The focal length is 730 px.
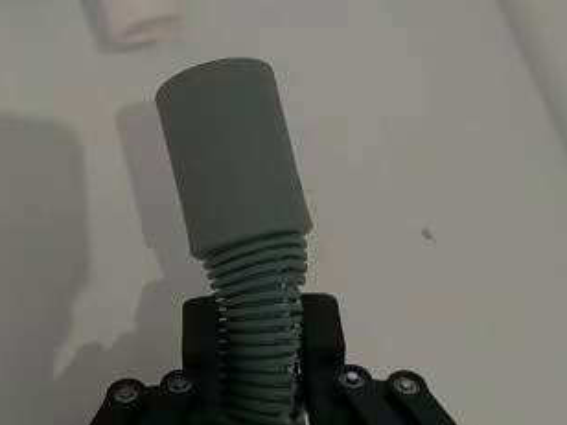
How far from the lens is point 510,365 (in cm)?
30.7

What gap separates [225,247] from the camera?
16.3cm

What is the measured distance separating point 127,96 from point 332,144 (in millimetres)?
99

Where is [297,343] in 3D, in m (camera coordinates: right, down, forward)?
(0.003, 0.029, 0.162)

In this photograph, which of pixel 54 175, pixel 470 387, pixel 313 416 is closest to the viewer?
pixel 313 416

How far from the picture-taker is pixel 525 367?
0.32 m

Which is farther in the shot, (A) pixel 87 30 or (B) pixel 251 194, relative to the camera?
(A) pixel 87 30

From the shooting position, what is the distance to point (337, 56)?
334mm

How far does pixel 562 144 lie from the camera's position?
0.43 m

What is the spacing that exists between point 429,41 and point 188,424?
0.956 feet

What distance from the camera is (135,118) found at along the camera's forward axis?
22.8cm

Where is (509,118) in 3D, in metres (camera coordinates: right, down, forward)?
(0.121, -0.050, 0.400)

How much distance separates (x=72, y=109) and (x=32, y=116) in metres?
0.01

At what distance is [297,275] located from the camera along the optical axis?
0.17m

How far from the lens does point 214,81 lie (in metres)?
0.17

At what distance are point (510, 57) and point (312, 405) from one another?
0.33m

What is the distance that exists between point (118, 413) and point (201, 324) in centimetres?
2.9

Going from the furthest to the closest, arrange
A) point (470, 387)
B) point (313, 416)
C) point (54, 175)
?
point (470, 387) > point (54, 175) > point (313, 416)

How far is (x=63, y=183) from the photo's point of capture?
0.647 ft

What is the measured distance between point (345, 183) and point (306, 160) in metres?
0.02

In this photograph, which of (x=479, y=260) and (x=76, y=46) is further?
(x=479, y=260)

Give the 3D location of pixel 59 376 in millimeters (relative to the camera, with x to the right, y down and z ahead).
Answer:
(-53, 39, 167)

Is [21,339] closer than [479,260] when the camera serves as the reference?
Yes
